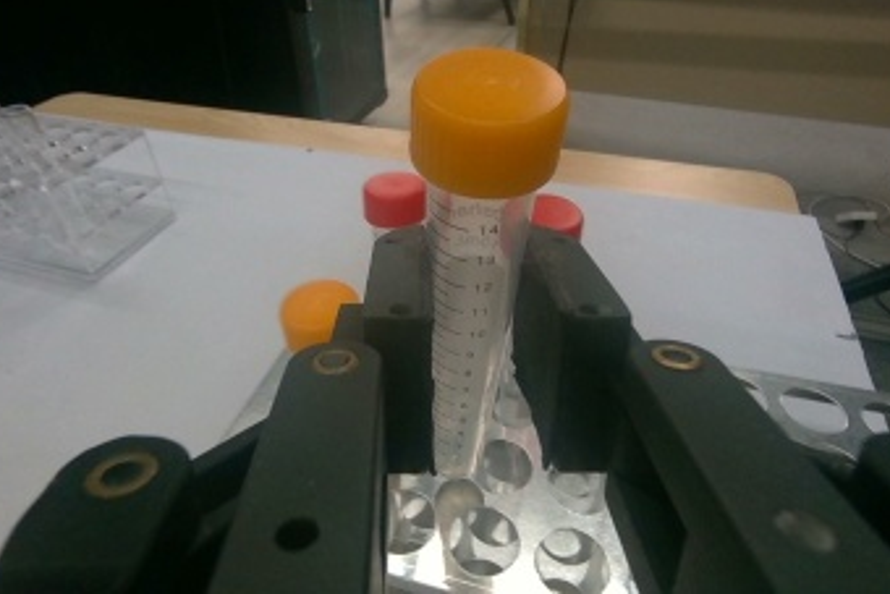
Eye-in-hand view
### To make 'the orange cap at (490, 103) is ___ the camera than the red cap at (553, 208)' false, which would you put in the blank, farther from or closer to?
farther from

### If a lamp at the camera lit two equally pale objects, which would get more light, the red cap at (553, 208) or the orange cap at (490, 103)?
the orange cap

